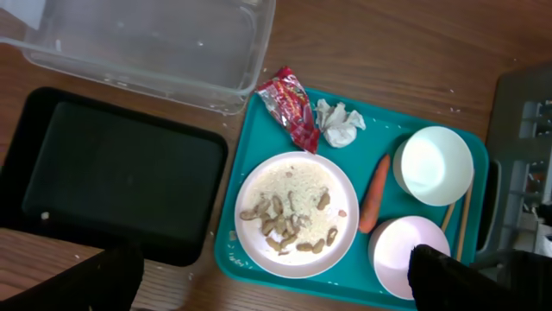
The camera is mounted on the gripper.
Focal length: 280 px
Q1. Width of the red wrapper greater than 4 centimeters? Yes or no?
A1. yes

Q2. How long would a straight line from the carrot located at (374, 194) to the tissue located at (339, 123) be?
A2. 12.1 centimeters

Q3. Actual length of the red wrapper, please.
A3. 11.6 centimeters

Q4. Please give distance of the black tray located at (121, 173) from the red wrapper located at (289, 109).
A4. 26.3 centimeters

